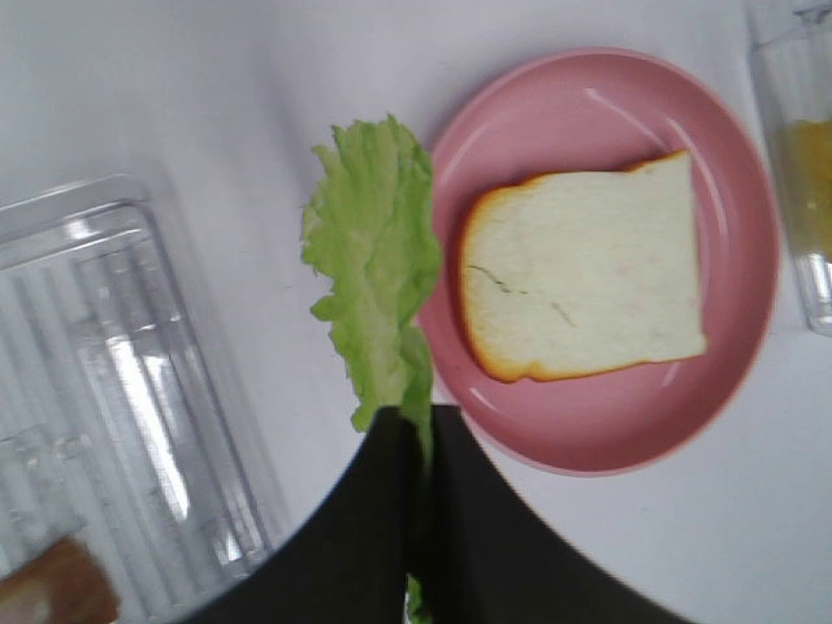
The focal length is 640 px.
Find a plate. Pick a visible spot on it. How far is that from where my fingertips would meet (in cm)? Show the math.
Where the fingertips would meet: at (413, 452), depth ≈ 12.1 cm
Plate: at (596, 109), depth ≈ 33.0 cm
Forward = object depth − fingertip depth = 33.0 − 12.1 = 20.9 cm
Right of the fingertips ≈ 9.3 cm
Down from the fingertips ≈ -12.1 cm
Total distance = √(forward² + right² + down²) = √(20.9² + 9.3² + (-12.1)²) = 25.9 cm
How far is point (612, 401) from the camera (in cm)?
34.0
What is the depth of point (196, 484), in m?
0.290
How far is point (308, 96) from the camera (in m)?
0.298
